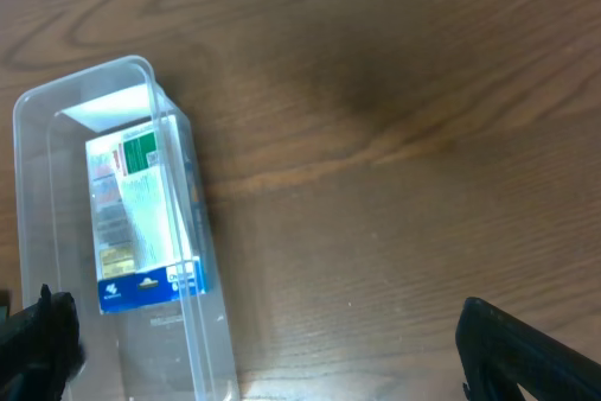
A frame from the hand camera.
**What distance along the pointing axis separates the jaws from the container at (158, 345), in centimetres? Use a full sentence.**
The approach depth from the fingertips to the container at (158, 345) is about 19.4 centimetres.

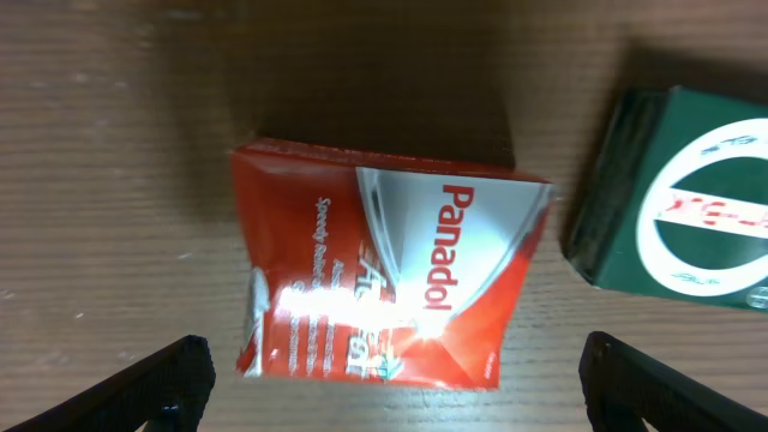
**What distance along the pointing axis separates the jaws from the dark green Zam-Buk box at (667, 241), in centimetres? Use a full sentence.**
The approach depth from the fingertips to the dark green Zam-Buk box at (667, 241) is about 3.3 centimetres.

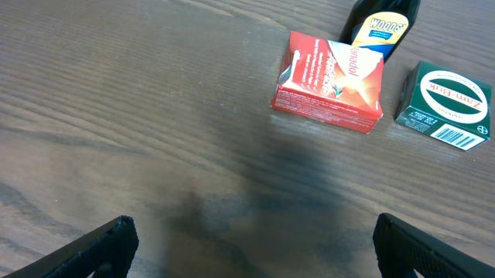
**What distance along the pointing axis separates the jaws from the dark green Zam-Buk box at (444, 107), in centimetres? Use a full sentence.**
The approach depth from the fingertips to the dark green Zam-Buk box at (444, 107) is about 12.6 centimetres.

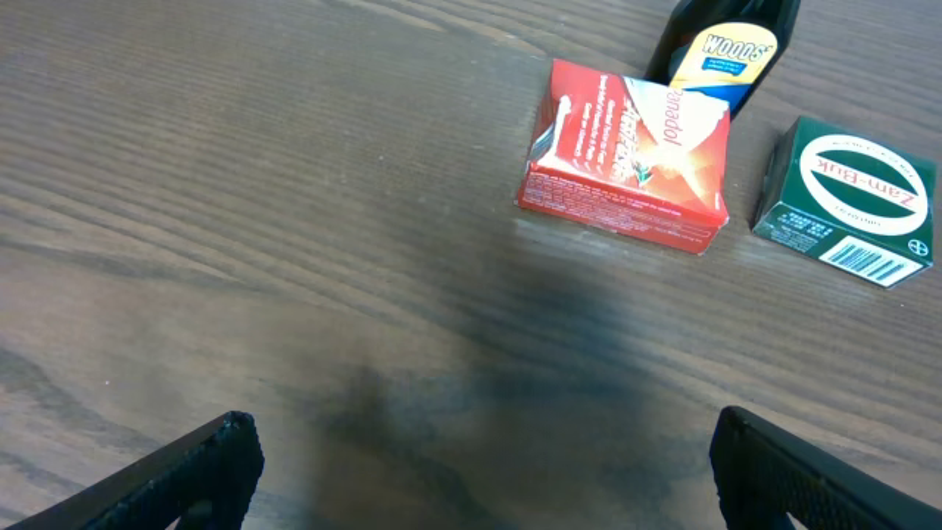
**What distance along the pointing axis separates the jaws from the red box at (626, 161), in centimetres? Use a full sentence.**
The approach depth from the fingertips to the red box at (626, 161) is about 12.8 centimetres.

